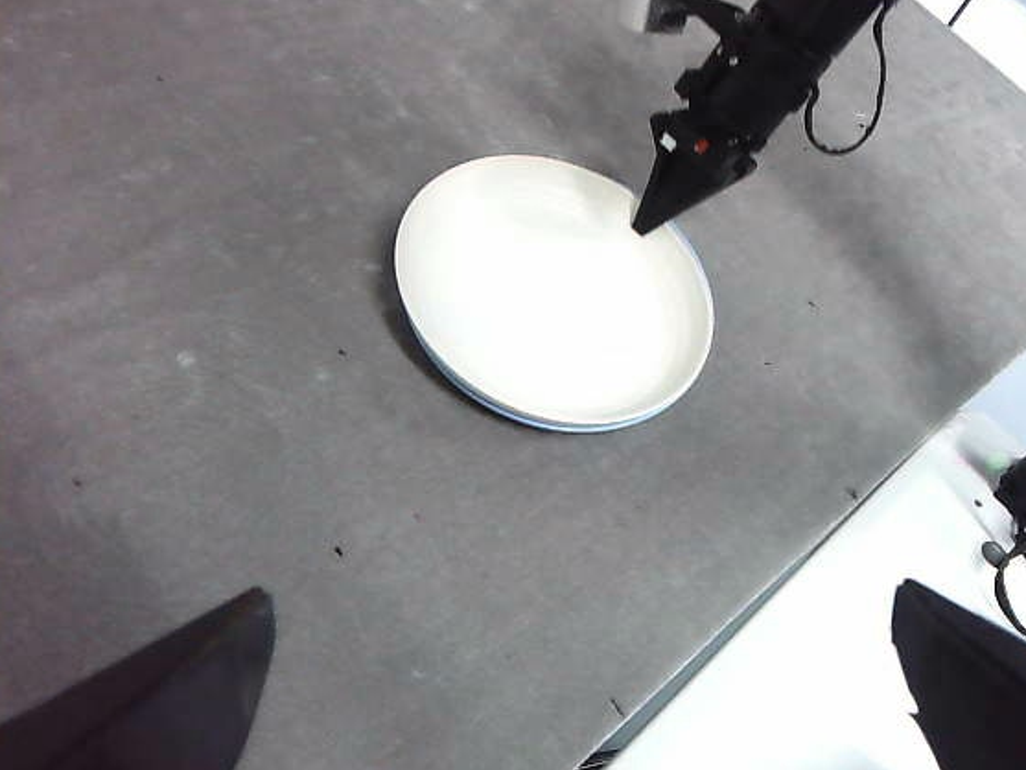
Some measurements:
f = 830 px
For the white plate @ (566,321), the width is 205mm.
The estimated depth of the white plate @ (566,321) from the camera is 533mm.
